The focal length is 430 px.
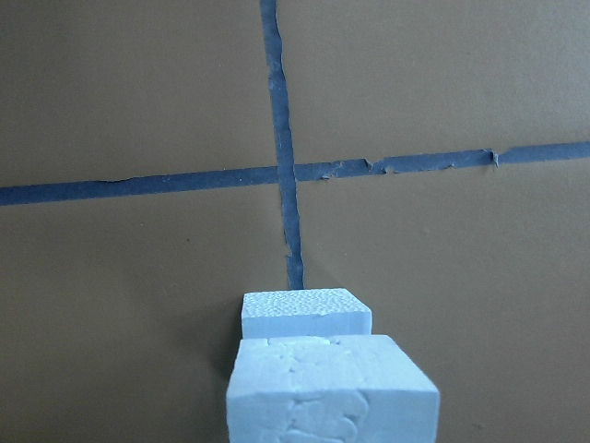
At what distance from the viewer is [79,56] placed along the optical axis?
0.767 ft

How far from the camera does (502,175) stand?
0.858 feet

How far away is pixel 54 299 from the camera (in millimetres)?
237

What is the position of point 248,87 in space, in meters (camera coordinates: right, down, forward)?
(-0.027, -0.078, 0.244)

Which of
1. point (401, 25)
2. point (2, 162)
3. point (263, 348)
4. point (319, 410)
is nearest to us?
point (319, 410)

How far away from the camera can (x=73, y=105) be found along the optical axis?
23.4 cm

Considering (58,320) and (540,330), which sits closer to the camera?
(58,320)

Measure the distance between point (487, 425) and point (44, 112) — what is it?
1.043 ft

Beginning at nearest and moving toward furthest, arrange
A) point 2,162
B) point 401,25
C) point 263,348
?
point 263,348, point 2,162, point 401,25

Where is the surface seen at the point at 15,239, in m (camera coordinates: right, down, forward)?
(-0.153, 0.008, 0.234)

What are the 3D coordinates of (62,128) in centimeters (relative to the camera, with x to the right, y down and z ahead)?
(-12.8, -5.2, 23.4)

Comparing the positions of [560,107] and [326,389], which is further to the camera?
[560,107]

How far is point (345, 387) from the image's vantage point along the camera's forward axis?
0.13 meters

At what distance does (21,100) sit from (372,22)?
201mm

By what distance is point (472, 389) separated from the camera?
26.4cm

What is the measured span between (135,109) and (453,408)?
257 millimetres

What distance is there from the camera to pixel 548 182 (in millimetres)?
265

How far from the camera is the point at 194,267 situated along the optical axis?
244mm

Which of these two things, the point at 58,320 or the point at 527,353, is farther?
the point at 527,353

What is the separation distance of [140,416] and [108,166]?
14.2cm

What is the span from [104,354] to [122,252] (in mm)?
59

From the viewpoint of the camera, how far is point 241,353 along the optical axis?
154 mm

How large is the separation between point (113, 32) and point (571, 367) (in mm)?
339
